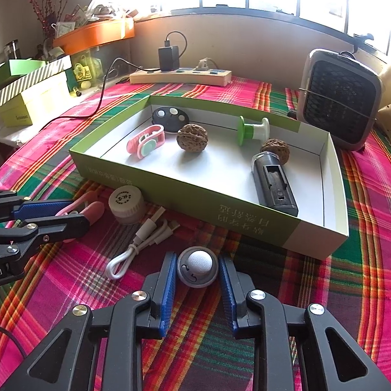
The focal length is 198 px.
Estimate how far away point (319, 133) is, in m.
0.182
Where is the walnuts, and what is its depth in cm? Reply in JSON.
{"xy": [192, 137], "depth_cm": 18.3}
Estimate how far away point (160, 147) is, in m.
0.210
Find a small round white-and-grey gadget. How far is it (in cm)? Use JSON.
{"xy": [197, 266], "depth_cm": 9.8}
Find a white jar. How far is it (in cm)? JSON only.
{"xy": [127, 205], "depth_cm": 13.7}
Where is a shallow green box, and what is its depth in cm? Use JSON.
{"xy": [190, 189], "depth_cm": 12.4}
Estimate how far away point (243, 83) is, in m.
0.396
